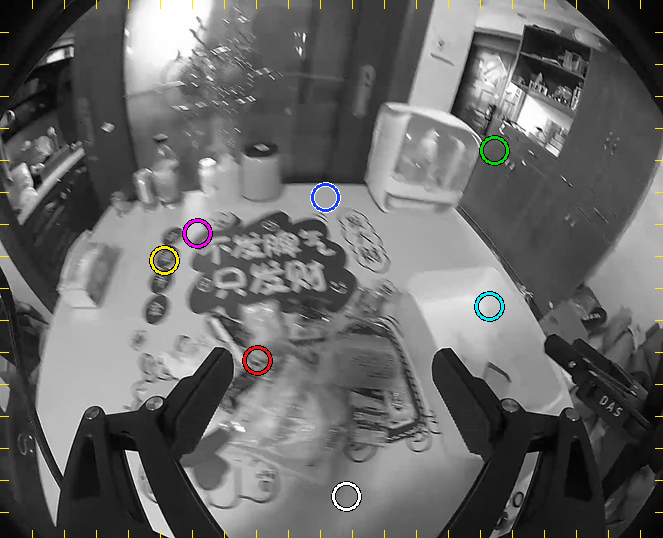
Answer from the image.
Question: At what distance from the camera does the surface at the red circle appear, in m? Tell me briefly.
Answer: Depth: 0.352 m.

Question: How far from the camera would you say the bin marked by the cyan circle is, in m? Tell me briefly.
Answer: 0.462 m, roughly.

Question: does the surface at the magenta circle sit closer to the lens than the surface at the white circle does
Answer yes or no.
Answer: no

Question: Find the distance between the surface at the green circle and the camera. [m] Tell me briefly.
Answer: 1.550 m or so.

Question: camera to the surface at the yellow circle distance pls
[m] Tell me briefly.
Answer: About 0.439 m.

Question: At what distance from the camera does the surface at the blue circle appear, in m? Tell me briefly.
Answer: It's about 0.658 m away.

